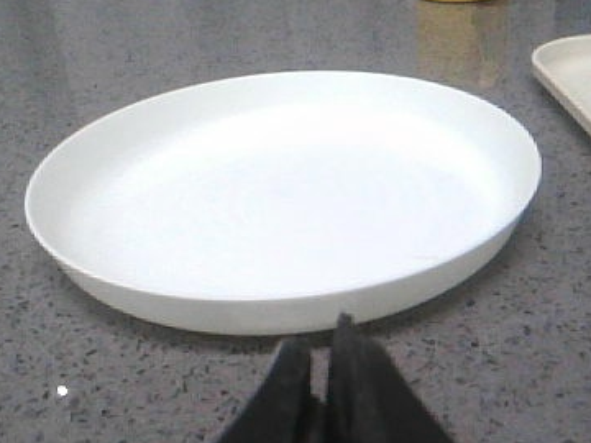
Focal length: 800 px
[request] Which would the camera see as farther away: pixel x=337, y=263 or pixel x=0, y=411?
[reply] pixel x=337, y=263
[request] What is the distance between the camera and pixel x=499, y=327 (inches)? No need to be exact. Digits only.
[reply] 9
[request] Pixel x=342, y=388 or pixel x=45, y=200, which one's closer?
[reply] pixel x=342, y=388
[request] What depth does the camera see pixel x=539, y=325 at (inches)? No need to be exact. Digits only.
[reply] 9
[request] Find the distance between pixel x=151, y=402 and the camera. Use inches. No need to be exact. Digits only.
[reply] 9
